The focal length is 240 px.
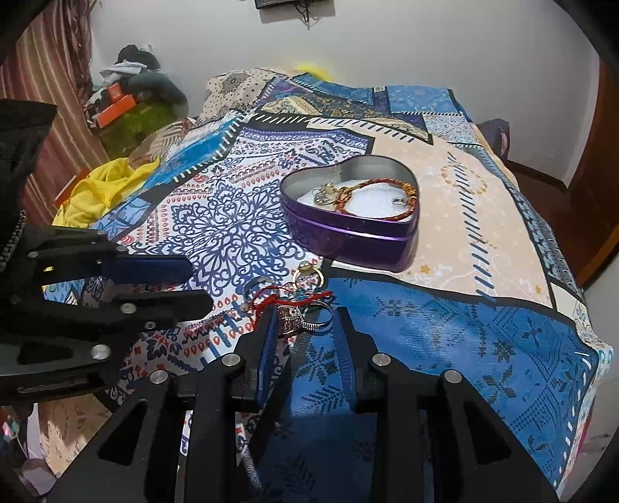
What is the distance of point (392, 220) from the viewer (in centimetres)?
12.8

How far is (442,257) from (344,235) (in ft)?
0.227

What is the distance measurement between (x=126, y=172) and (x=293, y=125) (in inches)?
23.78

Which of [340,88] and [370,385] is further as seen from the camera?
[340,88]

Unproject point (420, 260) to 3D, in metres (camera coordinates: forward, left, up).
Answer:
(0.139, -0.075, -0.003)

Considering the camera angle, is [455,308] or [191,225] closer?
[455,308]

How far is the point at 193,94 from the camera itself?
127.2 centimetres

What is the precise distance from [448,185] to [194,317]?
9.05 inches

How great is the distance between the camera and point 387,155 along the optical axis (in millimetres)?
233

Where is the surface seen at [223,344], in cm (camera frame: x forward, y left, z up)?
(12.1, 4.3, -4.9)

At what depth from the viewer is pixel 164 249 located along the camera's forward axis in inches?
6.34

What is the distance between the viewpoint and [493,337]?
86 mm

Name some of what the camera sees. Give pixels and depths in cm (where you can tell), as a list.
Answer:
- yellow cloth (105, 190): 43.5 cm
- jewelled ring (305, 319)
- gold ring (307, 272)
- red-and-gold bracelet (390, 195)
- purple heart-shaped tin (349, 236): 13.1 cm
- red thread bracelet (279, 295)

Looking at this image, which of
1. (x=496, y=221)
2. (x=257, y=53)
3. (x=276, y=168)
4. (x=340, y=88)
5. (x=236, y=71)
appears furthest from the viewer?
(x=257, y=53)

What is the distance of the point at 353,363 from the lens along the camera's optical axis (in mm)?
77

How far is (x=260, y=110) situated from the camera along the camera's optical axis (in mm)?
287

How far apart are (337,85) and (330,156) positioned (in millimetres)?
691

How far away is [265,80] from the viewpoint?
48.4 centimetres
